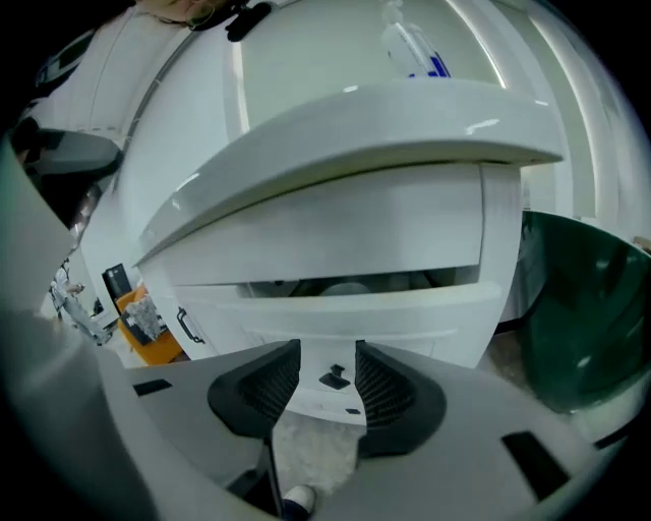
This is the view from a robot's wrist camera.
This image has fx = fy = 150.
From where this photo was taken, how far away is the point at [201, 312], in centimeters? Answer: Around 28.4 cm.
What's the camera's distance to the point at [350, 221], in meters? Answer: The point at [350, 221] sits about 0.133 m away.
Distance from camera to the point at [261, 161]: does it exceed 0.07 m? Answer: yes
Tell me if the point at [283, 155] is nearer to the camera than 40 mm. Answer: no
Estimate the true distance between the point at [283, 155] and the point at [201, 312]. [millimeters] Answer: It comes to 368 mm.
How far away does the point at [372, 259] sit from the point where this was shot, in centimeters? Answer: Its depth is about 14.1 cm.
